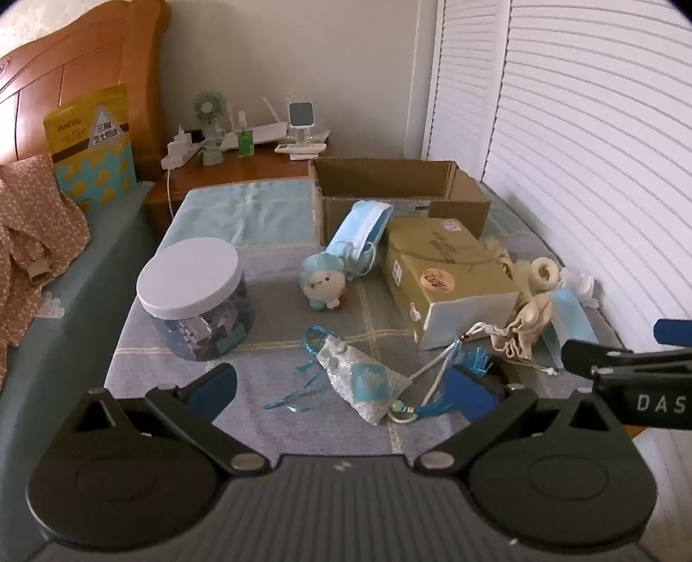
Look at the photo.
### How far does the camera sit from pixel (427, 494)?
4.9 centimetres

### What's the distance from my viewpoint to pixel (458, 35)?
63.5 centimetres

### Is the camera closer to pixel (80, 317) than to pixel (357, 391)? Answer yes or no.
No

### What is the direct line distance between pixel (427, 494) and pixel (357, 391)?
18.9 centimetres

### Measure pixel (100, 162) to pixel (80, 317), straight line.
43.4 centimetres

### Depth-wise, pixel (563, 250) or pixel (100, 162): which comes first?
Pixel (563, 250)

